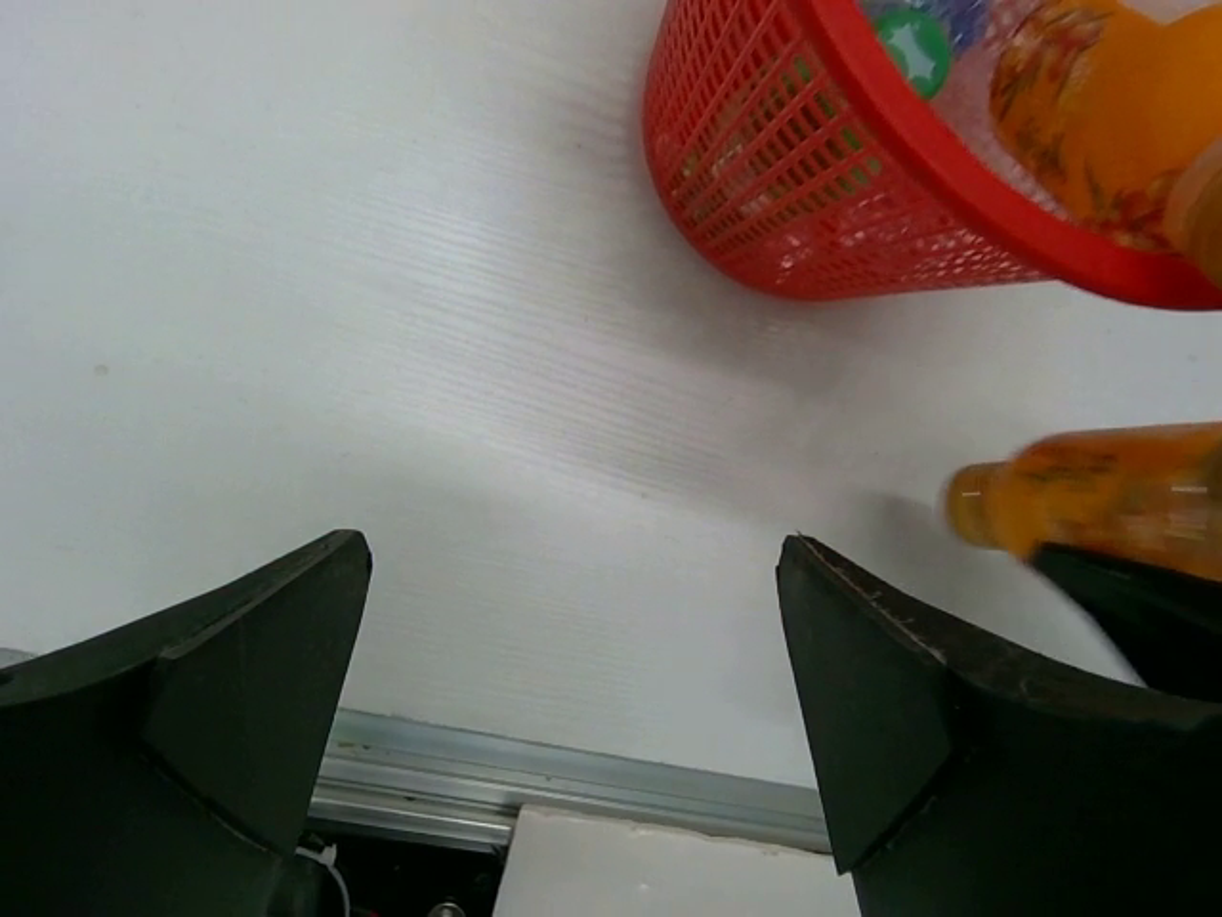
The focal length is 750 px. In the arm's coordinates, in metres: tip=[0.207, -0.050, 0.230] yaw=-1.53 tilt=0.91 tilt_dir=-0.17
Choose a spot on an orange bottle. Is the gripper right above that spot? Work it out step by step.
Orange bottle: at (1135, 495)
Going straight down, the gripper lands at: (474, 500)
Error right in the image: about 0.214 m
Error up in the image: about 0.006 m
Image right, in the arm's axes = (cos(yaw), sin(yaw)) = (cos(-1.53), sin(-1.53)) = (0.041, -0.999)
Image up, in the arm's axes = (-sin(yaw), cos(yaw)) = (0.999, 0.041)
Move = error right * image right + error up * image up = 0.214 * (0.041, -0.999) + 0.006 * (0.999, 0.041) = (0.015, -0.214) m
New position = tip + move = (0.207, -0.050) + (0.015, -0.214) = (0.222, -0.264) m
Distance to move = sqrt(0.015^2 + (-0.214)^2) = 0.215 m
Lined up (within 0.02 m)? 0.215 >= 0.02, so no
